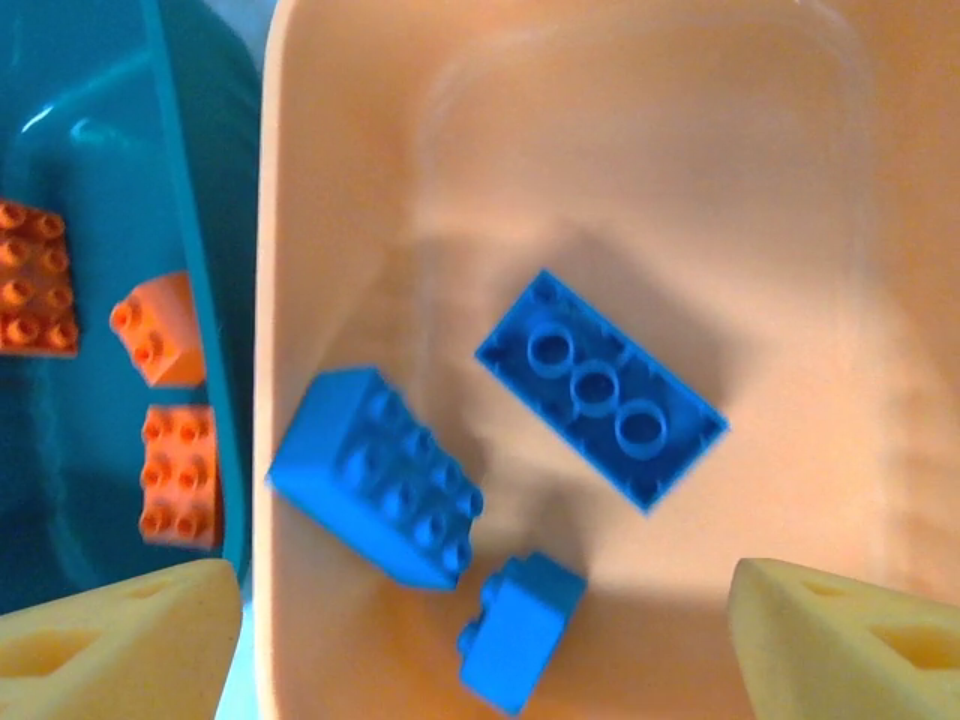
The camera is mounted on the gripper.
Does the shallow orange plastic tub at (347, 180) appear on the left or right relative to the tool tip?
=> Confirmed: left.
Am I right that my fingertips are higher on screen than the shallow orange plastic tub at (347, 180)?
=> No.
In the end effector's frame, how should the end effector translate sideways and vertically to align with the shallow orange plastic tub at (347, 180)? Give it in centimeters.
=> Move 3.8 centimeters to the left and 4.7 centimeters up.
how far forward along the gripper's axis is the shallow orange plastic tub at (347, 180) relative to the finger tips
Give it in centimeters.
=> 10.6 centimeters.
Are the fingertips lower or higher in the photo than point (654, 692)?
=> In the photo, the fingertips appear higher than point (654, 692).
